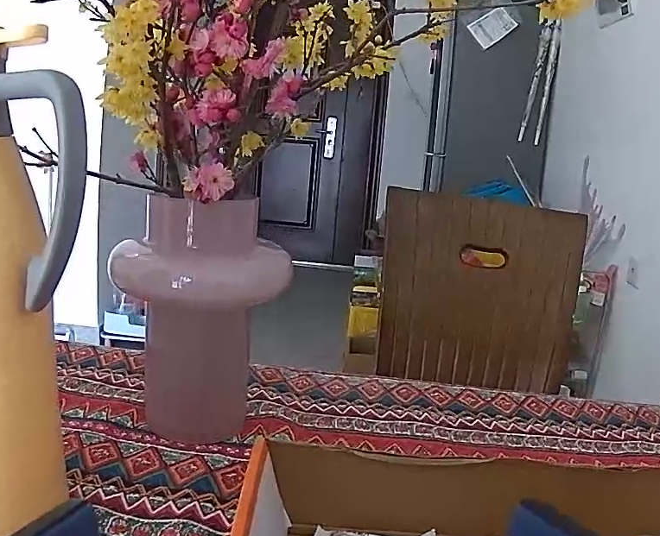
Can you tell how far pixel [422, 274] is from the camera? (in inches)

About 48.2 inches

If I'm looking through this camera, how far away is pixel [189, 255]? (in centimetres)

About 48.8 centimetres

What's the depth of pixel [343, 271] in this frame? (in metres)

About 4.554 metres

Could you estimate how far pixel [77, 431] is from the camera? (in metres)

About 0.501 metres

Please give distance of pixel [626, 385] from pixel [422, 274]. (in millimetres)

About 990 millimetres

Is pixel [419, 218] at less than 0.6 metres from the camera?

No

